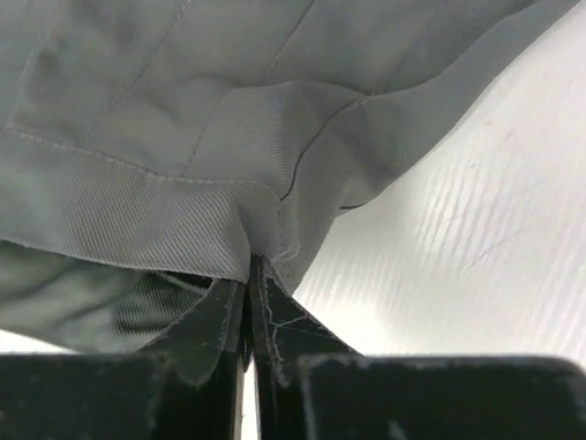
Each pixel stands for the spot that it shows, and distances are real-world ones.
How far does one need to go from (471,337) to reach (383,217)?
0.064m

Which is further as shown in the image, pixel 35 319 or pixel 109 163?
pixel 35 319

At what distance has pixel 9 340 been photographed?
10.85 inches

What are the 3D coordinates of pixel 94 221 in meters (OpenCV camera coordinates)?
(-0.066, 0.000, 0.161)

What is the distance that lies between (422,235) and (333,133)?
6.3cm

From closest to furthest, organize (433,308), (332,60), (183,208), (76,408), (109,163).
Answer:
1. (76,408)
2. (183,208)
3. (109,163)
4. (332,60)
5. (433,308)

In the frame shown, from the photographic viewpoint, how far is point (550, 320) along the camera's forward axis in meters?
0.216

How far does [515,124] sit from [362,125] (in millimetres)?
61

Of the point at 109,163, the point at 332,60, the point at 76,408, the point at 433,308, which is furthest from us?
the point at 433,308

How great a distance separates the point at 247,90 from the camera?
18.6 centimetres

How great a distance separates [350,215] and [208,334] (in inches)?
5.69

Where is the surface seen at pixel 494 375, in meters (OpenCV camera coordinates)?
(0.014, 0.011, 0.035)

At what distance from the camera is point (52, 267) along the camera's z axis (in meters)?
0.218

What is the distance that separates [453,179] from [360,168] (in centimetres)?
4.3

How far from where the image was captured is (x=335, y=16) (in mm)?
199

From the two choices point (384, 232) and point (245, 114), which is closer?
point (245, 114)

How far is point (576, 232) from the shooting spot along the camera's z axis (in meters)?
0.207

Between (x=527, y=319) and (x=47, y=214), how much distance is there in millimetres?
196

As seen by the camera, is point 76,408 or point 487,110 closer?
point 76,408

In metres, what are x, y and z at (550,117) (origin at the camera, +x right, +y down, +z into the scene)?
(0.100, -0.040, 0.201)

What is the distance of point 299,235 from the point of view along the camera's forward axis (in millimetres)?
168

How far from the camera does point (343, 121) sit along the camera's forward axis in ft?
0.632

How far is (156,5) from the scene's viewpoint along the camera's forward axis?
20.3cm
